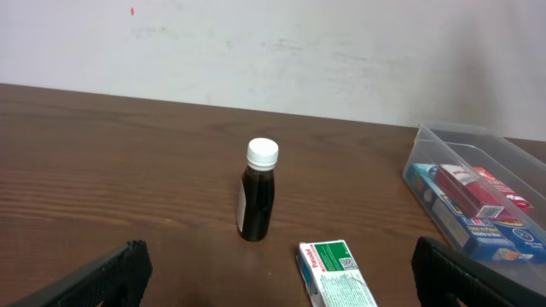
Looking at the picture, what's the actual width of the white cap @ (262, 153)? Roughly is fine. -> 0.03 meters.
